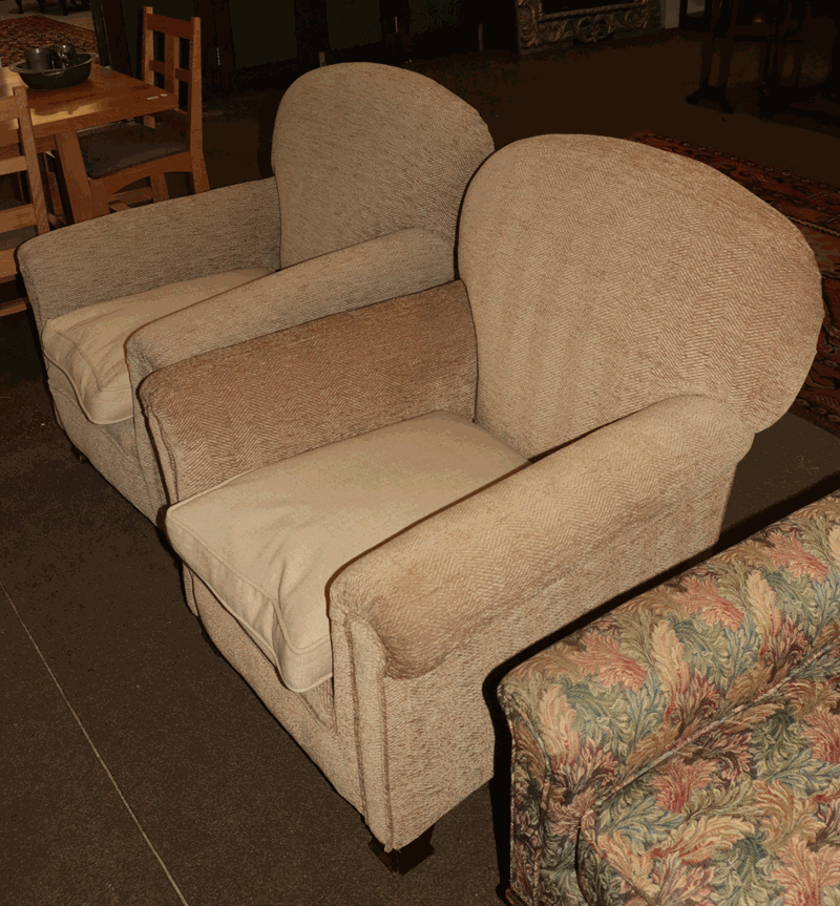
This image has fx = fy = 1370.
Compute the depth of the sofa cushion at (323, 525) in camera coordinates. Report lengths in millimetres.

2117 millimetres

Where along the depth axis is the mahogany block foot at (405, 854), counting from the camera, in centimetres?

219.8 centimetres

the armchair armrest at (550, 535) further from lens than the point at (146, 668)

no

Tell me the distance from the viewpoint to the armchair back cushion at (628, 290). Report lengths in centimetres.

217.0 centimetres

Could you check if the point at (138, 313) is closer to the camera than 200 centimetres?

no

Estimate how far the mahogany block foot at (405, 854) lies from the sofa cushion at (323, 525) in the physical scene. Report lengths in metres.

0.553 metres

